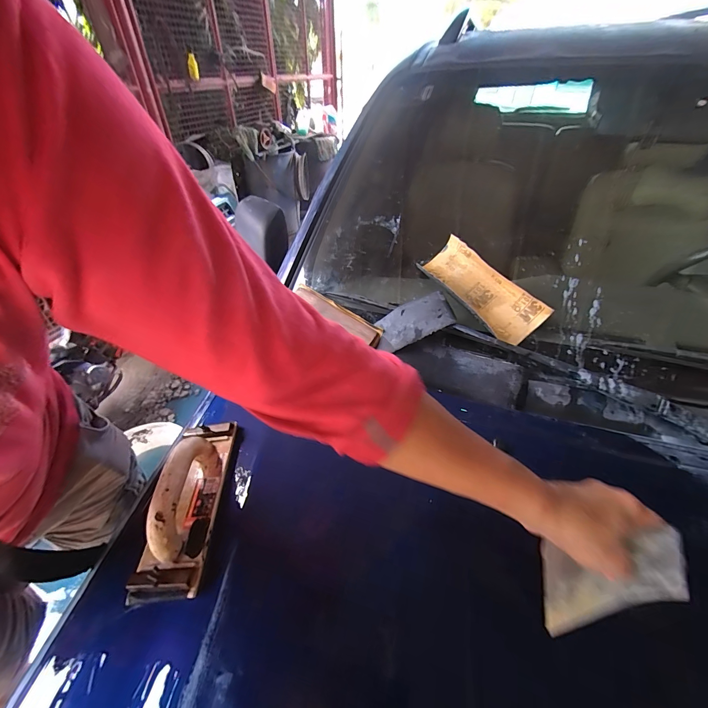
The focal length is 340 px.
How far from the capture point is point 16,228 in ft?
0.428

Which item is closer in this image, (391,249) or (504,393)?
(504,393)

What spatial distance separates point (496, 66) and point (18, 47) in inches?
43.70

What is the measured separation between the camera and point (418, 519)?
517mm

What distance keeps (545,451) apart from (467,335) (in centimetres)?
24.0

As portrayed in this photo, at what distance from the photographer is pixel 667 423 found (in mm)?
540

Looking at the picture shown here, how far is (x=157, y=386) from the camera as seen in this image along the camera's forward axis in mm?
2534

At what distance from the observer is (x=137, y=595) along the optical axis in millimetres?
382

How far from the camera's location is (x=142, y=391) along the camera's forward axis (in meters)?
2.501

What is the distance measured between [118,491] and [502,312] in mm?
781

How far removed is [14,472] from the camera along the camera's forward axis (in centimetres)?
30.9

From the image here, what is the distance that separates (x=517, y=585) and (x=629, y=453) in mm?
234

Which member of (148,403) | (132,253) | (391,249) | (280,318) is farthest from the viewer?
(148,403)

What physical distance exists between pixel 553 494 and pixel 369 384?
7.69 inches

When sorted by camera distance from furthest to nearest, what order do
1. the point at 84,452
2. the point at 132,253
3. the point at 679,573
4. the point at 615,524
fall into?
the point at 84,452 > the point at 679,573 > the point at 615,524 > the point at 132,253

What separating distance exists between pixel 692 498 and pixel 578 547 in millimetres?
248

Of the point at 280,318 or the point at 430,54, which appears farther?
the point at 430,54

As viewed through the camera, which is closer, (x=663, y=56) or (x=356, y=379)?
(x=356, y=379)

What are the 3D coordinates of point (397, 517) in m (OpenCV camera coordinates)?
(0.068, 0.256, 0.528)

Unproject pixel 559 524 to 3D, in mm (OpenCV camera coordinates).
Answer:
(182, 152, 299)

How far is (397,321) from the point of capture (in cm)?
64.5

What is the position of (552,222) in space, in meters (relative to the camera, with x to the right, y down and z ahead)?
(0.978, -0.650, 1.666)

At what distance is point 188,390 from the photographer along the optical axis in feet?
8.084
